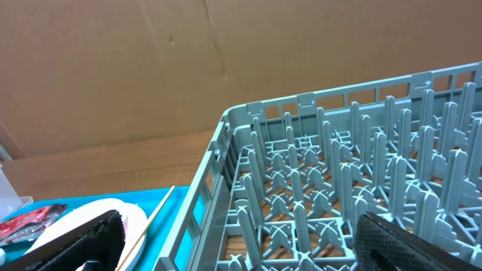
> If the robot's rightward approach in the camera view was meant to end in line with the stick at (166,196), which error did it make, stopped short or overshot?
overshot
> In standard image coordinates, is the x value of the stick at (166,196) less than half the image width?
yes
